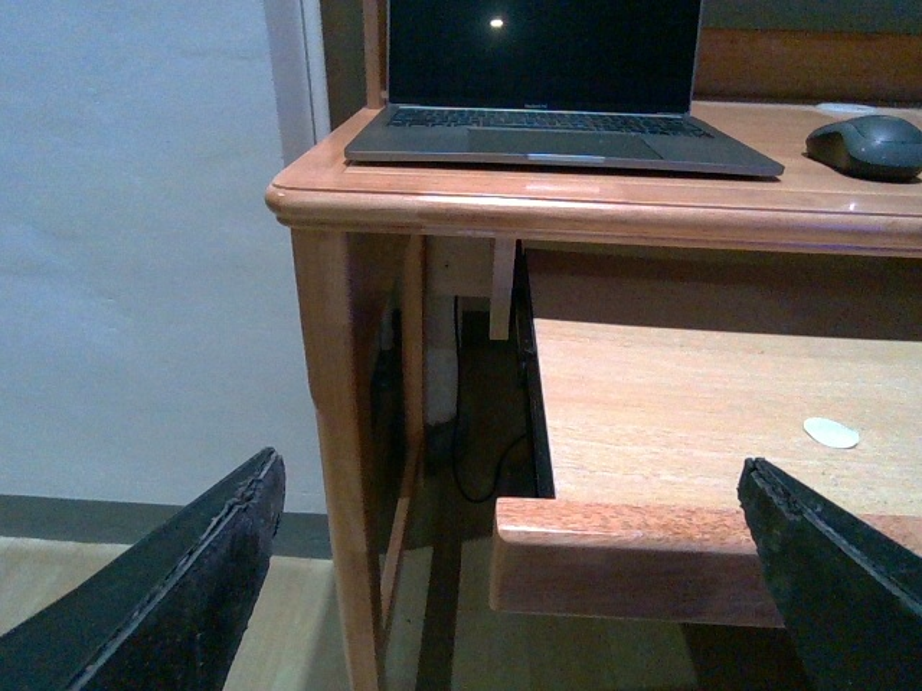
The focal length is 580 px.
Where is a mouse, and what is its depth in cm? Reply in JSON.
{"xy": [869, 144], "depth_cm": 39.2}
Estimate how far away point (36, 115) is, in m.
0.596
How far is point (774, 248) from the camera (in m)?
0.335
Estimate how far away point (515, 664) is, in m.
0.831
